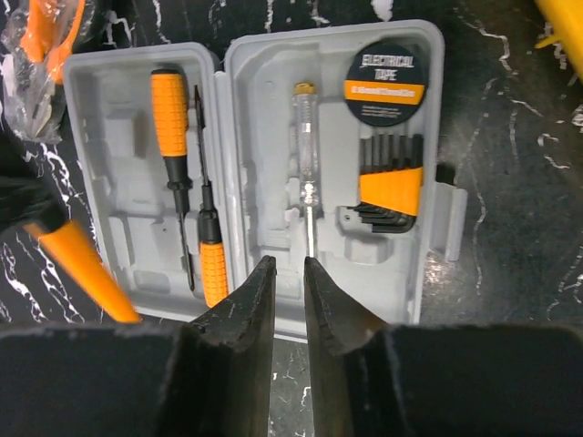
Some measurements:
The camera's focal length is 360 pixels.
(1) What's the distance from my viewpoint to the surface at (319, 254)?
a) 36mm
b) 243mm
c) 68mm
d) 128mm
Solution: b) 243mm
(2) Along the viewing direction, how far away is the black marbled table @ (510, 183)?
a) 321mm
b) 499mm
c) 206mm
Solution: c) 206mm
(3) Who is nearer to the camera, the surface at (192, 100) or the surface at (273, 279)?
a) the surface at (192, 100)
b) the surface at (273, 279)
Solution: b) the surface at (273, 279)
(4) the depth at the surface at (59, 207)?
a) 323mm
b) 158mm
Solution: b) 158mm
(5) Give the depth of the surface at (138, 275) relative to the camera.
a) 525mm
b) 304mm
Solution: b) 304mm
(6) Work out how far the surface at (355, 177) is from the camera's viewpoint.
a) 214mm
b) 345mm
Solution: a) 214mm
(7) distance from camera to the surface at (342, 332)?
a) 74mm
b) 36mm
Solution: a) 74mm
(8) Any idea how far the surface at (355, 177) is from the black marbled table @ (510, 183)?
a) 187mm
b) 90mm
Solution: b) 90mm
